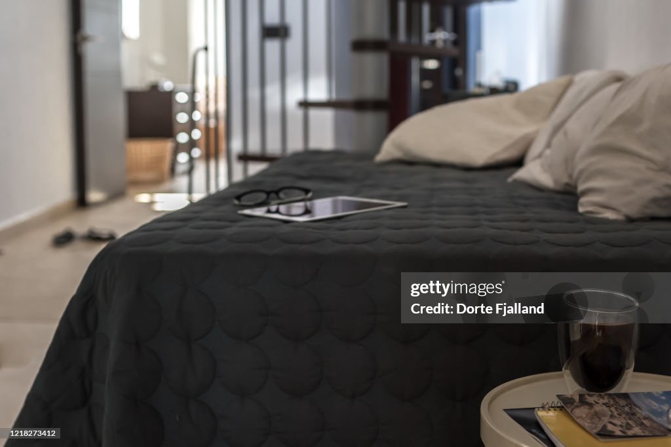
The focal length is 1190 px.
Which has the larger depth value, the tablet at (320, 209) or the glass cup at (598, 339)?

tablet

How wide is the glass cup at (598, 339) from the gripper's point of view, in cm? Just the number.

9.3

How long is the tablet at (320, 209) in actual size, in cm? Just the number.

26.7

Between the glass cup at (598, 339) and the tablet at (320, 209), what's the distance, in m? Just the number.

0.595

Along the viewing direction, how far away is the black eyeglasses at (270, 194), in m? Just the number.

1.963

